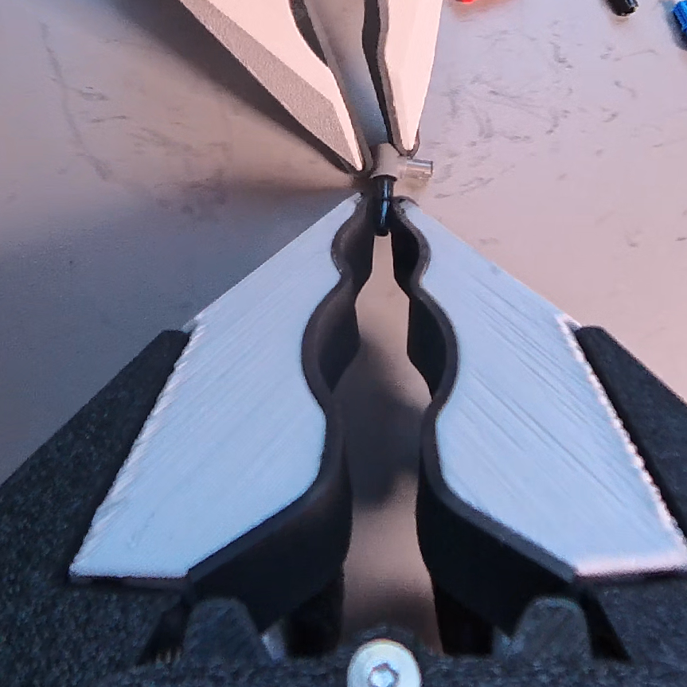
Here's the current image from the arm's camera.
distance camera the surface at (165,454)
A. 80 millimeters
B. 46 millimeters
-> A.
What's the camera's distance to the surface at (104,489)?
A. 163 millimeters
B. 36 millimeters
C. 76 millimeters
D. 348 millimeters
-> C.
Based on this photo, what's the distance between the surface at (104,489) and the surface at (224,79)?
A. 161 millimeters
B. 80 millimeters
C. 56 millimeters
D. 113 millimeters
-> D.
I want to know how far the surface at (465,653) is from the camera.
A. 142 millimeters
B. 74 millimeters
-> A.
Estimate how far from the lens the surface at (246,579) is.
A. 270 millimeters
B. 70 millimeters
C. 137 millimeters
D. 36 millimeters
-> B.
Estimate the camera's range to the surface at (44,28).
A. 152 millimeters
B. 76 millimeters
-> A.
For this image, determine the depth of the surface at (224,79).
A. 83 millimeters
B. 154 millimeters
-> B.
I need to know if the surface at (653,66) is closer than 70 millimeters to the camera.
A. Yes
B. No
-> B.
